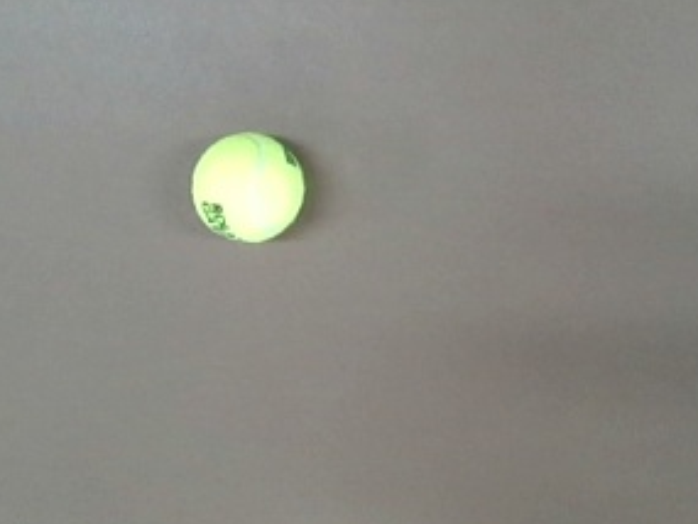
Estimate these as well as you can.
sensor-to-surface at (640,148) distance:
0.597 m
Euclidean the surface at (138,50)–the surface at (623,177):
0.322 m
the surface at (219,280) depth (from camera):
0.636 m
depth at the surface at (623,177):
0.601 m
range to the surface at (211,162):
0.579 m
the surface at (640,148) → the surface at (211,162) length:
0.270 m
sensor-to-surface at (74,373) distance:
0.657 m
